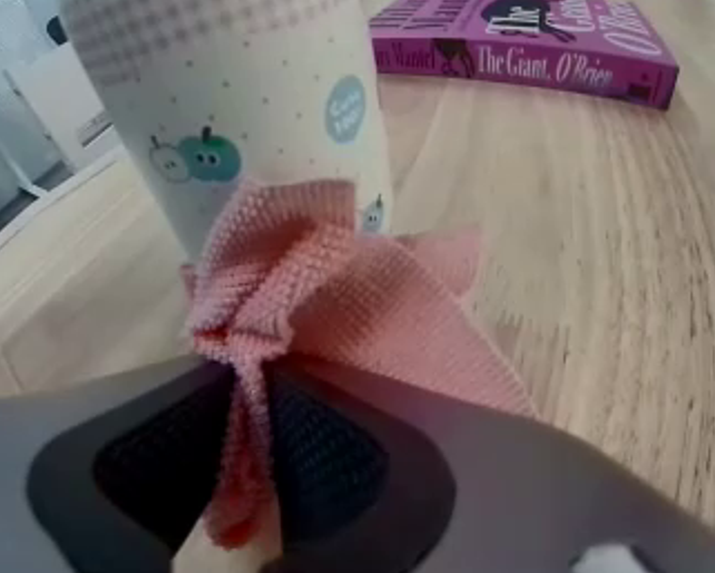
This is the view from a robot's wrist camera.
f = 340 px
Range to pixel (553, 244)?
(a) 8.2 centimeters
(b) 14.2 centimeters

(b)

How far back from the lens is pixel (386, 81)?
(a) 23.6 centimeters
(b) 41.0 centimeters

(a)

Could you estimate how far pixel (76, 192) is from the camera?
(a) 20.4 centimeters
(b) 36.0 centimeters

(a)

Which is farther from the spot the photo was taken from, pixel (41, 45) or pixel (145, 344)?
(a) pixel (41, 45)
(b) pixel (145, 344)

(a)

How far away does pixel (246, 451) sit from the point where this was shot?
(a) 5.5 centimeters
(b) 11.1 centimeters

(b)

